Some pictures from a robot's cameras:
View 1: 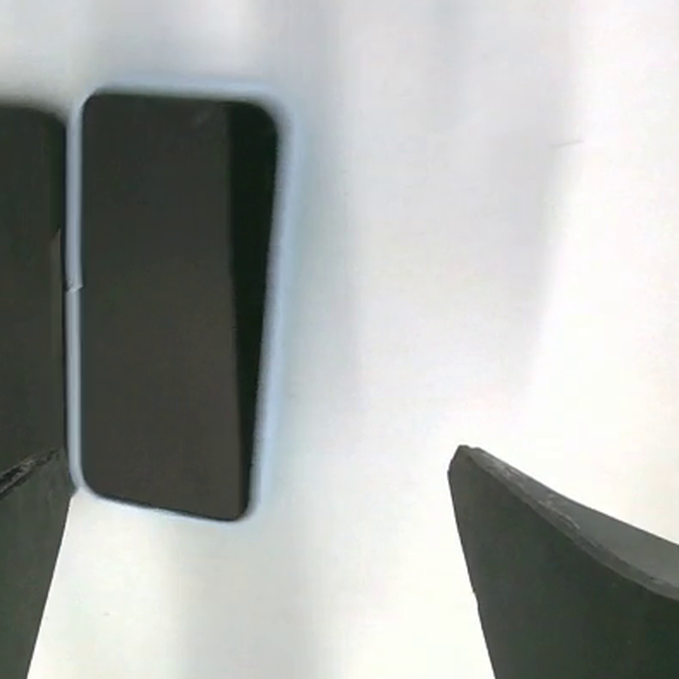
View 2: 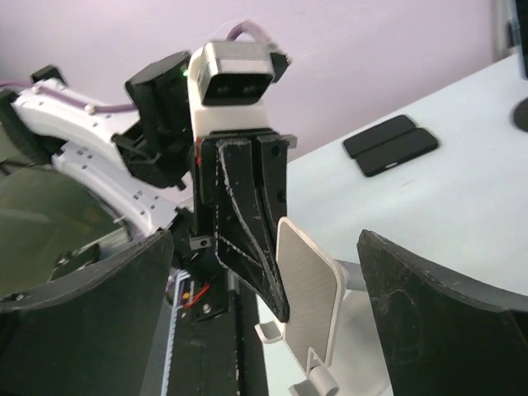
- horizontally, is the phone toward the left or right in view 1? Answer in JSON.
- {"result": "left"}
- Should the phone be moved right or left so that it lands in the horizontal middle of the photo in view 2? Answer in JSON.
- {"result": "left"}
